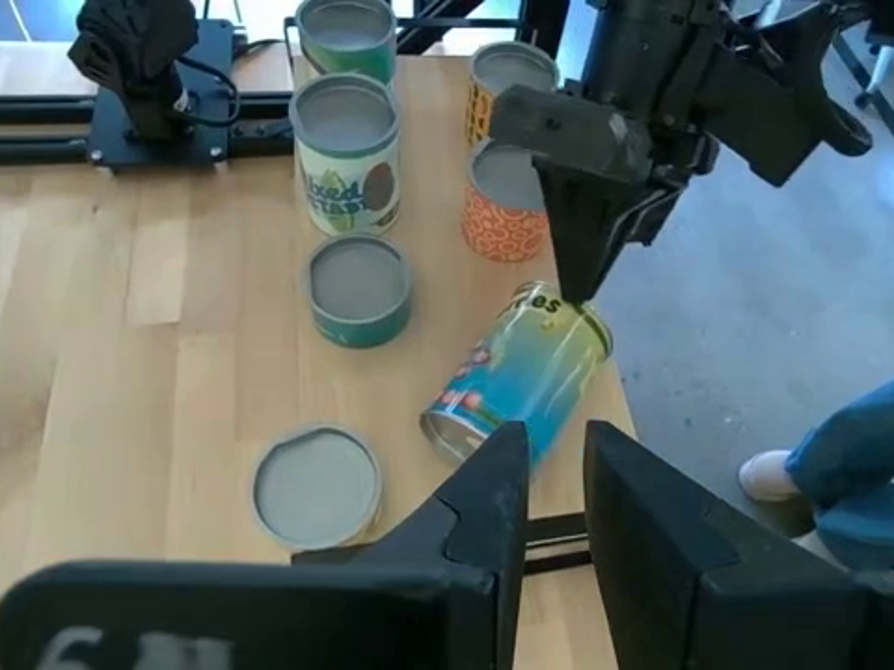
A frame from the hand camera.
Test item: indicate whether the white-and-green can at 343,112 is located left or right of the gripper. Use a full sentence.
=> To center on the white-and-green can at 343,112, the arm must translate left.
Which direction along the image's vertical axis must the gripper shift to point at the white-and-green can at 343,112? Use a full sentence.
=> To be aimed dead at the white-and-green can at 343,112, I should move in my camera view up.
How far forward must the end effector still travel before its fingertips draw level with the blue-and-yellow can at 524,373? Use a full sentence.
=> The approach-axis offset between the TCP and the blue-and-yellow can at 524,373 is 19.2 cm.
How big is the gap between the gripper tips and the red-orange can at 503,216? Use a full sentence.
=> The separation between the fingertips and the red-orange can at 503,216 measures 29.1 cm.
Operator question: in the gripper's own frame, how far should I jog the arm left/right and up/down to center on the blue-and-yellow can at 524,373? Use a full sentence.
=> To center the blue-and-yellow can at 524,373 on the tool axis, the gripper moves 0.4 cm to the right and 6.7 cm down.
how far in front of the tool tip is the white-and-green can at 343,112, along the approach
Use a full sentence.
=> The white-and-green can at 343,112 lies ahead of the gripper tips, along the gripper axis, by 28.7 cm.
